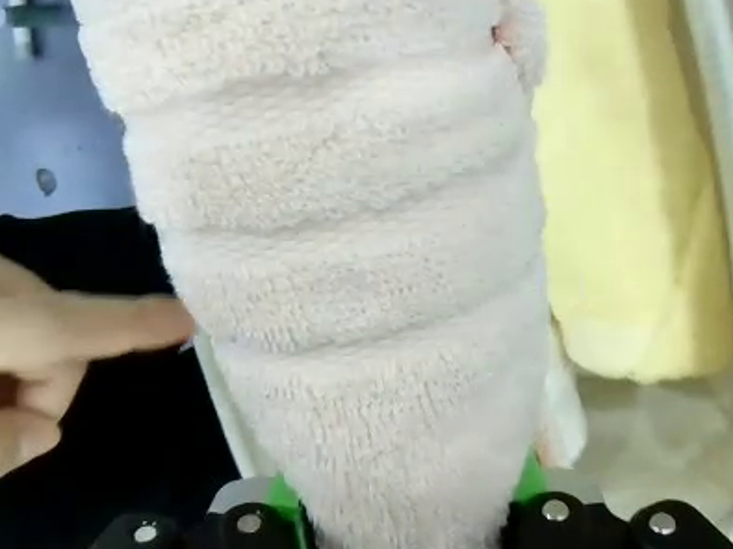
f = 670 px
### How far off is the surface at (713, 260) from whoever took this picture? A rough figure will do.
about 241 mm

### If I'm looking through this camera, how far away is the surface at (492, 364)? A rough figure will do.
about 105 mm

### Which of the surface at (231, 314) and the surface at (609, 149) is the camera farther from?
the surface at (609, 149)

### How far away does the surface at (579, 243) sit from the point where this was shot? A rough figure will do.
about 247 mm

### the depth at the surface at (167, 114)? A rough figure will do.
about 89 mm

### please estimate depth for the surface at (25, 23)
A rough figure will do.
about 1459 mm

